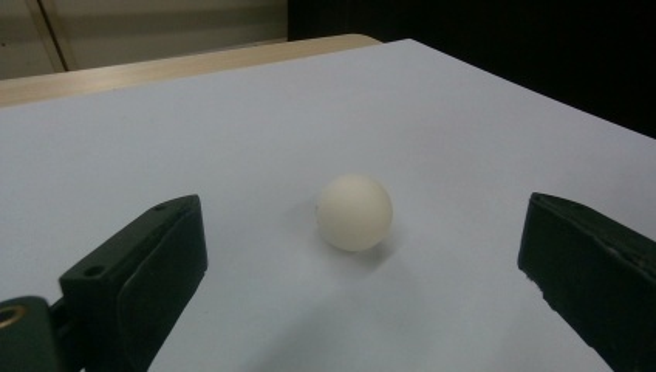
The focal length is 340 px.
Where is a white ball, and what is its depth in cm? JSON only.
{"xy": [353, 206], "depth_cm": 16.1}
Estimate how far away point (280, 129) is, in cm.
26.6
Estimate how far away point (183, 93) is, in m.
0.287
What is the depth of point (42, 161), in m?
0.203
